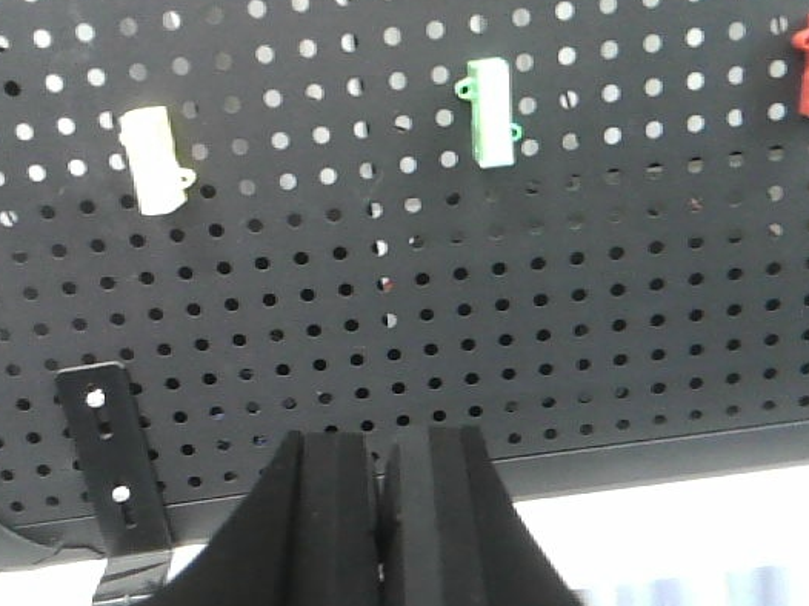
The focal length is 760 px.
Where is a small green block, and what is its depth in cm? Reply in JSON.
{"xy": [489, 106], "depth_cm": 27.3}
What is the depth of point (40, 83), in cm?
28.3
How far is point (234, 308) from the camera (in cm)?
31.5
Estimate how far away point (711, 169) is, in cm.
30.0
